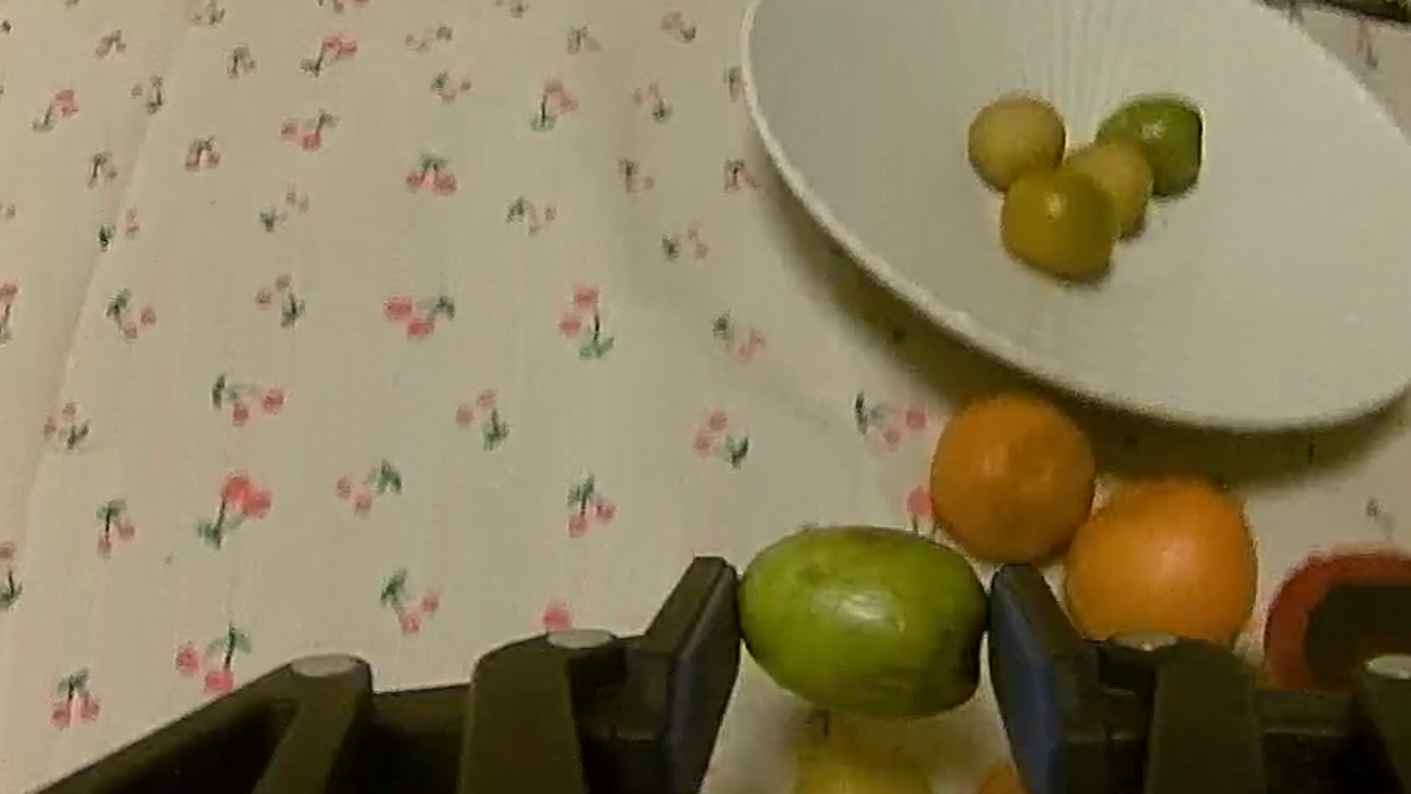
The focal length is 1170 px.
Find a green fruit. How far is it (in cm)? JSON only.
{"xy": [867, 620], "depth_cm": 14.4}
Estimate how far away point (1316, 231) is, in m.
0.337
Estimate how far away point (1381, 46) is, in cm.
44.1
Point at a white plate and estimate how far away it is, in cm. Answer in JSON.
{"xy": [1286, 295], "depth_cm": 32.0}
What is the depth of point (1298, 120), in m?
0.362
